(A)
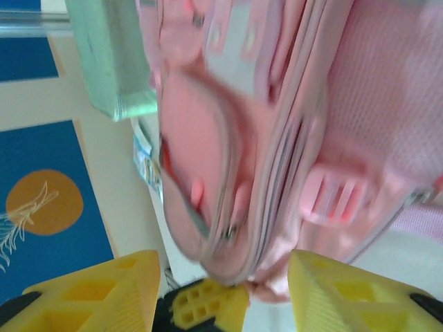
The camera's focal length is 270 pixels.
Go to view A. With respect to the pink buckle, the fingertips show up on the left side of the frame.
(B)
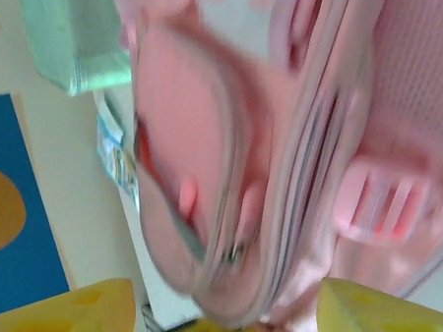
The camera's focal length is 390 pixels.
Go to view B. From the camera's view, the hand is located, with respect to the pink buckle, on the left.
